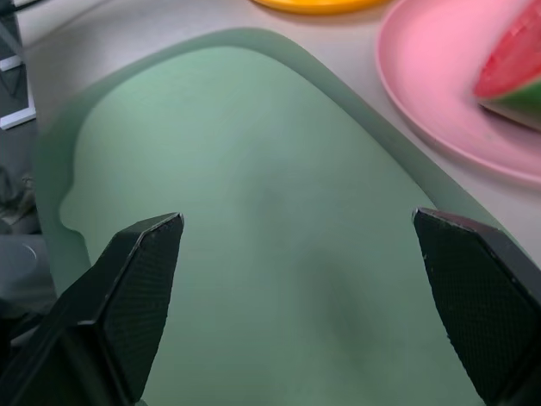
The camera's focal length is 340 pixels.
Next: the point at (457, 174) or the point at (496, 289), which is closer to the camera?
1) the point at (457, 174) 2) the point at (496, 289)

2

Is the point at (407, 128) more in the foreground than the point at (340, 220)?
1) No 2) Yes

1

Could you tell me how far apart the point at (457, 174) and the point at (455, 198) really are?
1) 124 mm 2) 63 mm 3) 31 mm 4) 16 mm

4

Can you tell how far the point at (370, 145) is from the camera?
1) 727 mm 2) 197 mm 3) 379 mm 4) 1395 mm

2

Say the depth of the point at (455, 198).
1) 98 mm 2) 173 mm

2

From the camera, how far is the point at (177, 184)?
1) 73 mm 2) 121 mm 3) 203 mm 4) 43 mm

3

what is distance between the point at (496, 289) and the point at (340, 220)
1) 53 mm 2) 111 mm

2

